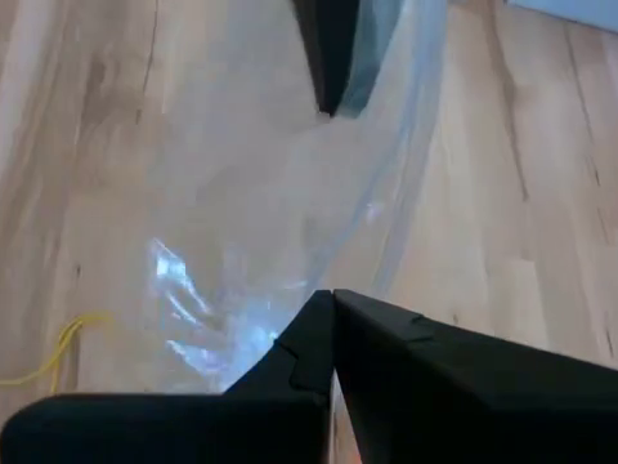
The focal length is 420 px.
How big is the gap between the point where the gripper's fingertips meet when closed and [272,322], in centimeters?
13.2

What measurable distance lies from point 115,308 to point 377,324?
177mm

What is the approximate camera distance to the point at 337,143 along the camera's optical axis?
0.28 m

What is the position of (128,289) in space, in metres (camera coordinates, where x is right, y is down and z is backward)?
(-0.096, 0.030, -0.216)

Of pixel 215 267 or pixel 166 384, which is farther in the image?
pixel 215 267

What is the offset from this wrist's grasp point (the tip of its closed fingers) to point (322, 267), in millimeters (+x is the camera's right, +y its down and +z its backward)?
(2, 2, -145)

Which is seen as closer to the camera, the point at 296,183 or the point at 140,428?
the point at 140,428

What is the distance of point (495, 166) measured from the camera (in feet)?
1.06

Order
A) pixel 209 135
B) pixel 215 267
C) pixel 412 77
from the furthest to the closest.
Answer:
pixel 412 77 > pixel 209 135 > pixel 215 267

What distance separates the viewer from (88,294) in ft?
0.69

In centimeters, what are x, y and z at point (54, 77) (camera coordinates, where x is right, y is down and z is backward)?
(-14.9, -9.0, -23.5)

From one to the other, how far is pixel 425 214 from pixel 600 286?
0.15 metres

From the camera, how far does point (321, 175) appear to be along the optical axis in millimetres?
272

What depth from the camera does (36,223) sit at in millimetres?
211

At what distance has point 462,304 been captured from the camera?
0.913ft

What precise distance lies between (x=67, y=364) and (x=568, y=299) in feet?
1.07

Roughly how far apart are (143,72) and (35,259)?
0.13 m

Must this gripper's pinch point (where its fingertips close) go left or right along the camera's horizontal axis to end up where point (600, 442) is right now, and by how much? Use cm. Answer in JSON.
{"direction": "right", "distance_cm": 1.9}

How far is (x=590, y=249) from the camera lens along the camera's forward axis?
32.9 centimetres

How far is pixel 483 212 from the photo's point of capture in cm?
30.6

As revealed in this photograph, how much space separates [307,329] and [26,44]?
261 millimetres

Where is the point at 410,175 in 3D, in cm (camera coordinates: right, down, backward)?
(7.0, -3.9, -29.5)

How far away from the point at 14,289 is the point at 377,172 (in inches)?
8.77

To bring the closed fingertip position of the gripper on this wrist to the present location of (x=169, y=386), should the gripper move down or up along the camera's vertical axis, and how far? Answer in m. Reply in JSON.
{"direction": "down", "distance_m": 0.060}

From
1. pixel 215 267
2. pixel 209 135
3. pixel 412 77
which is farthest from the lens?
pixel 412 77

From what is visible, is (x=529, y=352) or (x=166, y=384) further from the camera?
(x=166, y=384)

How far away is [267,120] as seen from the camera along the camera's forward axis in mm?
271
